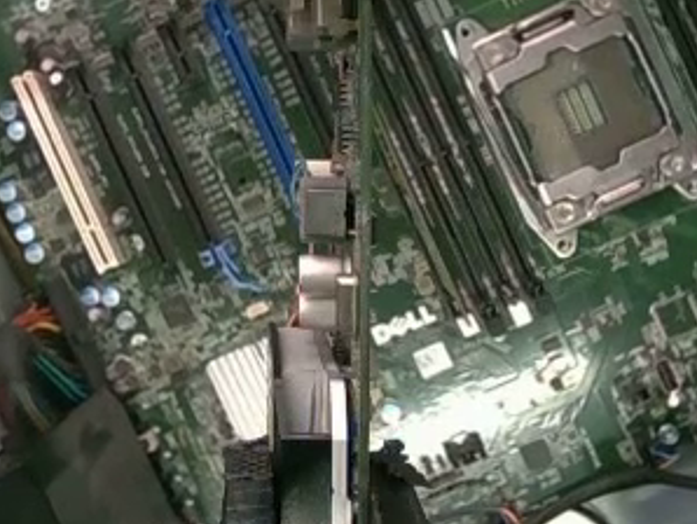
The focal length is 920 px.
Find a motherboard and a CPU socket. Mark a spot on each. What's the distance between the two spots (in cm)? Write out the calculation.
Motherboard: at (632, 242), depth ≈ 36.7 cm
CPU socket: at (585, 125), depth ≈ 36.4 cm
Difference in the image plane ≈ 5.0 cm
Depth difference = 36.7 − 36.4 = 0.3 cm
Straight-line distance = √(difference in the image plane² + depth difference²) = √(5.0² + 0.3²) = 5.0 cm
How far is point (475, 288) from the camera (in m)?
0.367
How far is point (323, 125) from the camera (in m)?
0.370
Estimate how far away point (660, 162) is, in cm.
36.2
